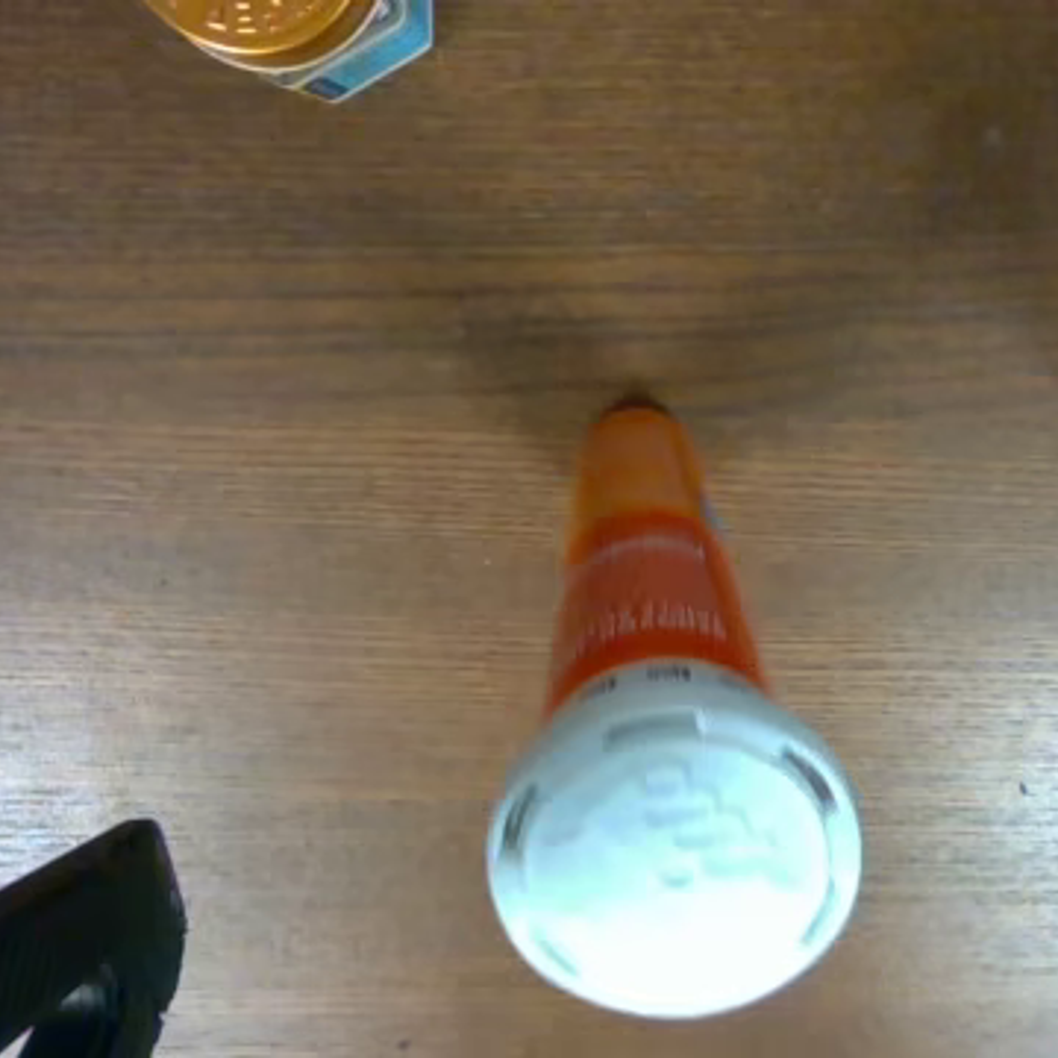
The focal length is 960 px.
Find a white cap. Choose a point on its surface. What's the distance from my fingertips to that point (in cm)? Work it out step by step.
Where the fingertips would meet: pixel (638, 868), depth ≈ 9.5 cm
White cap: pixel (677, 836), depth ≈ 8.1 cm
Ahead = object depth − fingertip depth = 8.1 − 9.5 = -1.4 cm
Right of the fingertips ≈ 0.3 cm
Down from the fingertips ≈ -0.8 cm
Straight-line distance = √(ahead² + right² + down²) = √((-1.4)² + 0.3² + (-0.8)²) = 1.6 cm
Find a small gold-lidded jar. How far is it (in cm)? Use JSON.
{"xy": [324, 45], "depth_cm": 14.6}
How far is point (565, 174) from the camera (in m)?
0.20
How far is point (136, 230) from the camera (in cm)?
19.8
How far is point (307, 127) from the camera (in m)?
0.19
